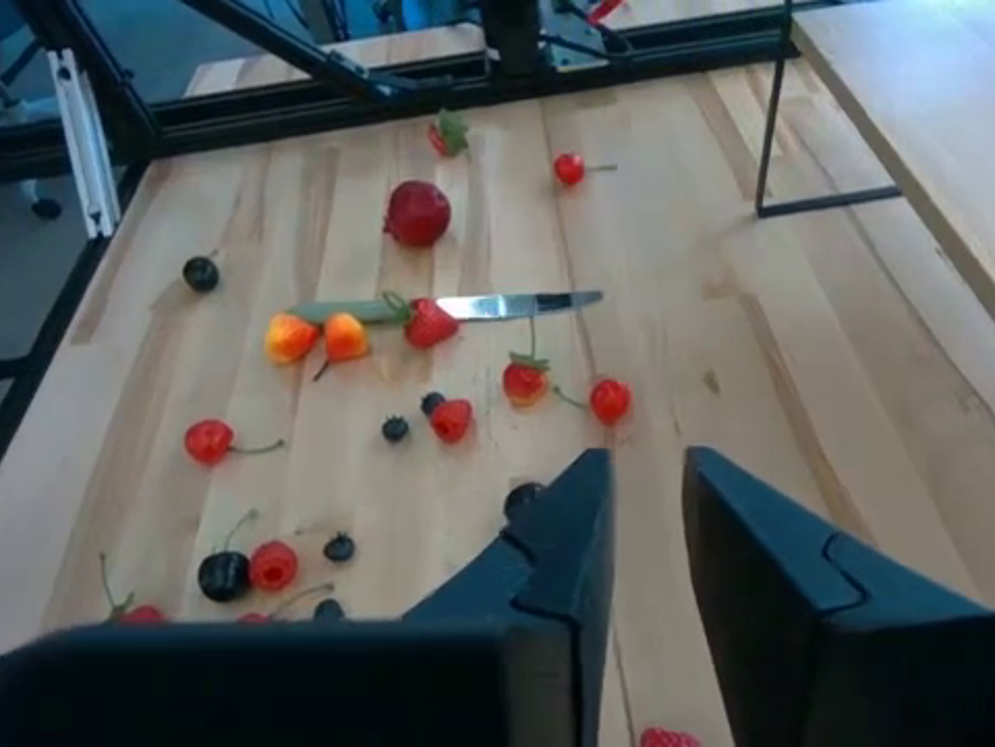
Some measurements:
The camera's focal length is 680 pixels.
- Sighting down the gripper, is the knife within 1.6 inches of that line?
- No
- Please estimate how far the knife lies ahead of the gripper tips along its pointing axis. (Unit: inches) No need to be exact. Don't use digits.
- Fourteen inches
